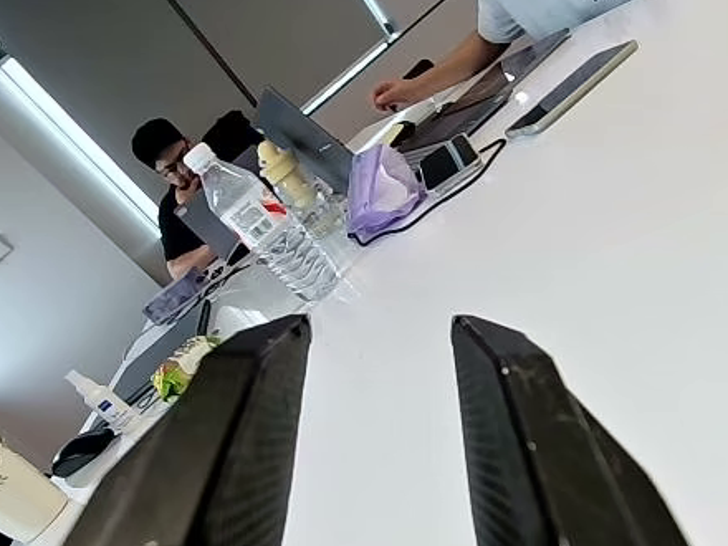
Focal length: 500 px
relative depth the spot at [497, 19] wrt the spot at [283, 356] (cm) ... 97.9
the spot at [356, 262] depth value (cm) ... 67.3
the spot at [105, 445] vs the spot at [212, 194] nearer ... spot at [212, 194]
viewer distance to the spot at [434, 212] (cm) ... 61.7
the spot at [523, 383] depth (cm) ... 6.7
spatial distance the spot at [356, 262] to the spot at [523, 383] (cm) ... 60.7
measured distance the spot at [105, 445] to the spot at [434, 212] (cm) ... 59.4
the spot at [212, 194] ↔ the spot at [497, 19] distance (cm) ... 77.4
